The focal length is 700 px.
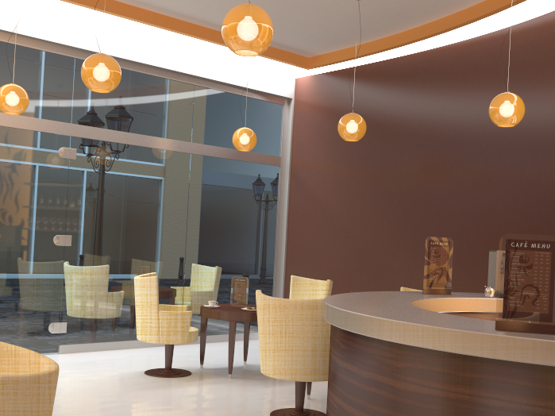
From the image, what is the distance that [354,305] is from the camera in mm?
3819

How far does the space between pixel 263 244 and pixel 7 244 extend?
3.59 m

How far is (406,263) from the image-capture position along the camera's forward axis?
8479mm

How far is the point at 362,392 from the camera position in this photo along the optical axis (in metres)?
3.40

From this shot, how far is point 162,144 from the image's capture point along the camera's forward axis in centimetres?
899

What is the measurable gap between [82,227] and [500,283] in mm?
6230

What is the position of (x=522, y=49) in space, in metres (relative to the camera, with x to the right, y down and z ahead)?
(2.51, -1.63, 7.19)

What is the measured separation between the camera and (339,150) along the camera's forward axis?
9.56 meters

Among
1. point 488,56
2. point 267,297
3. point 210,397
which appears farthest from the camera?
point 488,56

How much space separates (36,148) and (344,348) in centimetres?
545

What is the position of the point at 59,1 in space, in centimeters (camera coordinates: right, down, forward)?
(-234, -222, 779)

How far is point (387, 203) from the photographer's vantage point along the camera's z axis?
8.80 m

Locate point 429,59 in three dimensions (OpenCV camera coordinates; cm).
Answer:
(181, -178, 841)

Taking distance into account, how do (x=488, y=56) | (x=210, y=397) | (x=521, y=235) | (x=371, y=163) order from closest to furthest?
(x=521, y=235) < (x=210, y=397) < (x=488, y=56) < (x=371, y=163)

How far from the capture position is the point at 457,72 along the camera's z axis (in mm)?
8011

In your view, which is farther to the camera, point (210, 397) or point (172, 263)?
point (172, 263)

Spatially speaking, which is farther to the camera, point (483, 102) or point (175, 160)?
point (175, 160)

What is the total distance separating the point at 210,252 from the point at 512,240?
6793mm

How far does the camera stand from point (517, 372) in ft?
9.15

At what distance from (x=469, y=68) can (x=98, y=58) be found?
4315 millimetres

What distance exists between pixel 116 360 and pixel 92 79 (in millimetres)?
3694

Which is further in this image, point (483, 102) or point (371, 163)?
point (371, 163)

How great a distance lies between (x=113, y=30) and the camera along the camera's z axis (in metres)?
8.46
